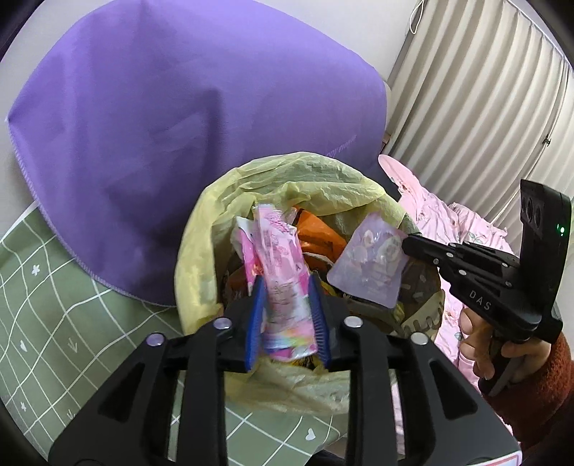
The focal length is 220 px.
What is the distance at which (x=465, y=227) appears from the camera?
3.317ft

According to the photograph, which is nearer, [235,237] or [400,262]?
[235,237]

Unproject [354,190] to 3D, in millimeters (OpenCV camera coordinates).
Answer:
(67, -38, 202)

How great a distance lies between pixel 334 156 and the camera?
49.0 centimetres

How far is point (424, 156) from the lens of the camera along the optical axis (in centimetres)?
143.7

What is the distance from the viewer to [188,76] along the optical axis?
0.144 m

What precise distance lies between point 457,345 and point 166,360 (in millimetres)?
796

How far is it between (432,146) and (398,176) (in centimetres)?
73.9

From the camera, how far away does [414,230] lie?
0.178 m

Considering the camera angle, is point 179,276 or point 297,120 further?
point 297,120

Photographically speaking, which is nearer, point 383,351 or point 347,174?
point 383,351

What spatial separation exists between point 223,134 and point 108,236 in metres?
0.157

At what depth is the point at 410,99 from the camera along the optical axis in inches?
48.22

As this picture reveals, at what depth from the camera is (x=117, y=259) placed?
18.3cm

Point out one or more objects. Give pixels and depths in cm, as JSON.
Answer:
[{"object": "pouch", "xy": [370, 265], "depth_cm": 17.4}, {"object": "purple cloth", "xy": [179, 125], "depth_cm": 16.4}, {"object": "pink wrapper", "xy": [278, 272], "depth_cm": 13.1}, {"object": "bin", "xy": [201, 251], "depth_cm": 12.7}]

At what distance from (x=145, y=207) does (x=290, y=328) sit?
0.180 meters

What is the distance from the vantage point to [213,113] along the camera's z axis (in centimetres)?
17.1

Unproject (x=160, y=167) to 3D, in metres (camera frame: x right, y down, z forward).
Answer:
(-0.117, -0.059, 0.178)
